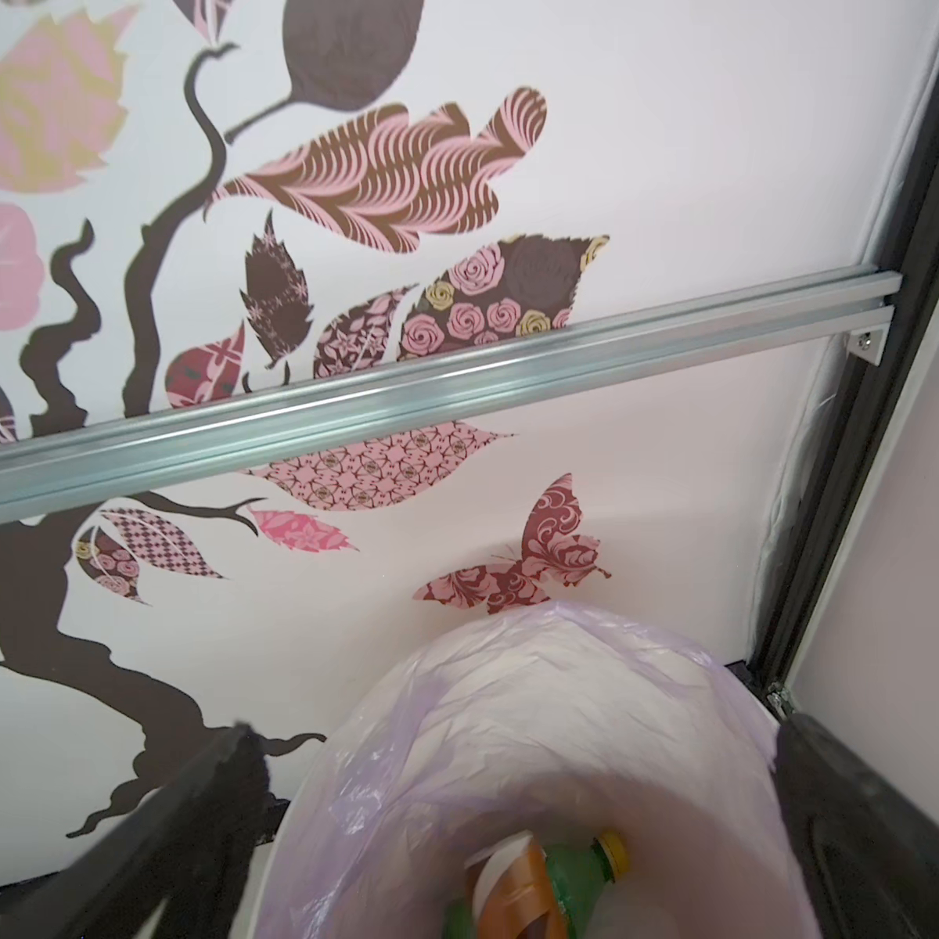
required lateral move for the green bottle at (583, 868) = right
depth at the green bottle at (583, 868) = 0.436 meters
Hand cam up/down from the gripper axis for the green bottle at (583, 868) = down
